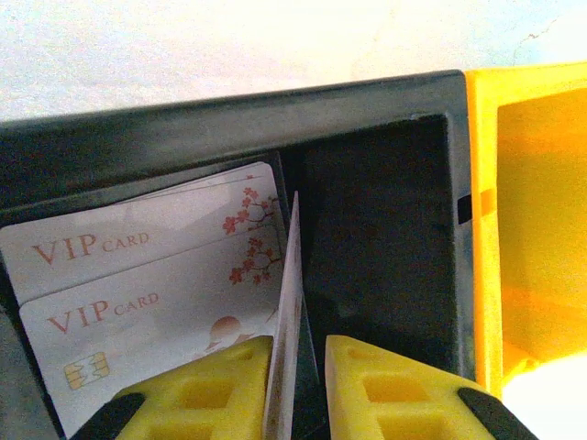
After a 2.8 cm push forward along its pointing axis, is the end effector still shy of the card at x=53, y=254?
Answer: no
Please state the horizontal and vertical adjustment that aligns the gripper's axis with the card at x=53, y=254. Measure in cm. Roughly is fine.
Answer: left 7 cm, up 2 cm
